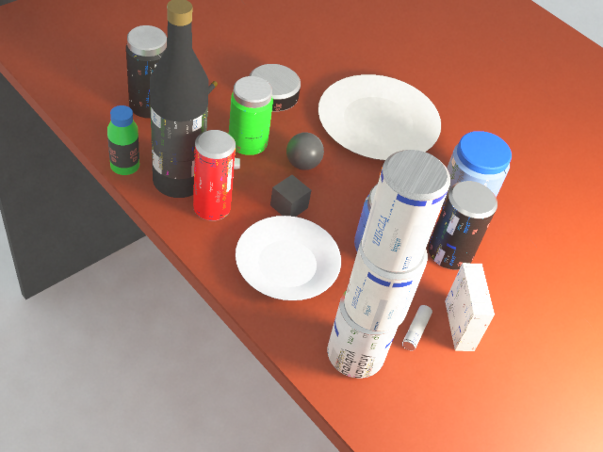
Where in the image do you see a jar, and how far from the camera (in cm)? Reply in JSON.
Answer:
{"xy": [142, 65], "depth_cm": 117.0}

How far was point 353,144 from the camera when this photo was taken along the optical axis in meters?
1.258

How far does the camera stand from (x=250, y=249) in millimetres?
1103

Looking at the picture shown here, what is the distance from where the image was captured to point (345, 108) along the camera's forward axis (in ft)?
4.335

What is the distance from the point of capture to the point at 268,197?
118.3 cm

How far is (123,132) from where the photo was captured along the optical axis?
43.99 inches

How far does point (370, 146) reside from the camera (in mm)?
1266

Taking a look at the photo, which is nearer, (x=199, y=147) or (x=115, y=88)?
(x=199, y=147)

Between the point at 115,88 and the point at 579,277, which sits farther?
the point at 115,88

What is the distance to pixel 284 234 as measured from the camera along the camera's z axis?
1.132 m

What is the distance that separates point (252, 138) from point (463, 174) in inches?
12.33

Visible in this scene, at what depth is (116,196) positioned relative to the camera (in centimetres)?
116.8

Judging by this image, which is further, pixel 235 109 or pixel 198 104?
pixel 235 109

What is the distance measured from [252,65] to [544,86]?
1.702ft

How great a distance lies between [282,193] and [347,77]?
1.035 feet

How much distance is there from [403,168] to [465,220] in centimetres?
31.1

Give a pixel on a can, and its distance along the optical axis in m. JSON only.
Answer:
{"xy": [462, 224], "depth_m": 1.060}

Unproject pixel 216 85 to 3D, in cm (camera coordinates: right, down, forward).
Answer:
(-14.0, -23.1, 131.8)

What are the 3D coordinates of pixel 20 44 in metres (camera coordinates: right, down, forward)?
(-0.465, -0.300, 1.332)
